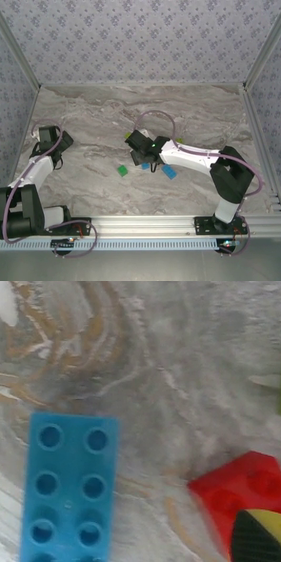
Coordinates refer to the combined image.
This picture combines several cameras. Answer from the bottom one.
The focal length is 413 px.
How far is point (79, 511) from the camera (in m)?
0.14
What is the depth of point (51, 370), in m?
0.16
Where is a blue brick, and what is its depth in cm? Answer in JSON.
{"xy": [69, 503], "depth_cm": 14.3}
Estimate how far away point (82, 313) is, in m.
0.17
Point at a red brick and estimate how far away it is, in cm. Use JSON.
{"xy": [245, 491], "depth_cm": 14.8}
